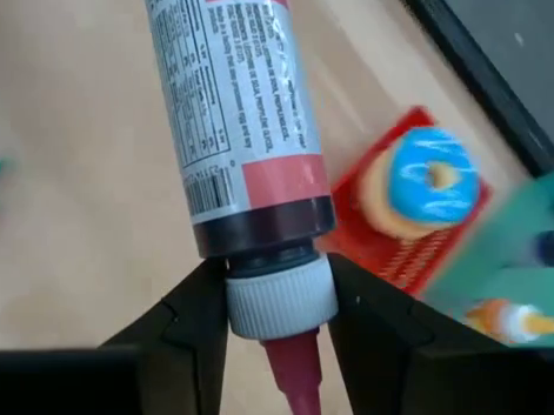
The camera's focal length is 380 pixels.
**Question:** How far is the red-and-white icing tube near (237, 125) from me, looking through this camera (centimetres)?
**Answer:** 8.4

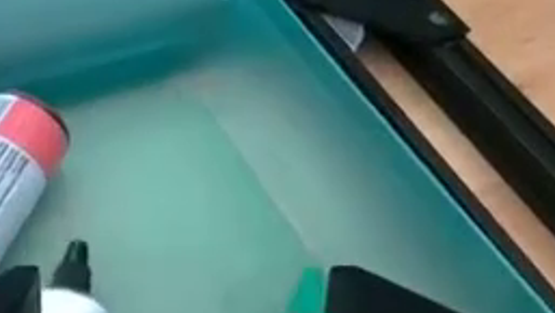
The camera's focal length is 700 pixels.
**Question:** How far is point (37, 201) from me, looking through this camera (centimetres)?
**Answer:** 24.9

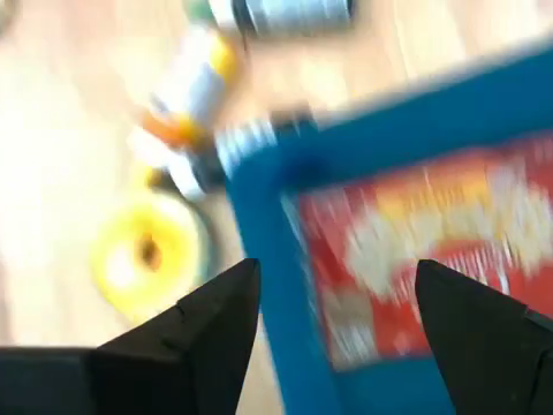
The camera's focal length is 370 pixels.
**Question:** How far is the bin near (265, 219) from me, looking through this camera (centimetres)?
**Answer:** 22.4

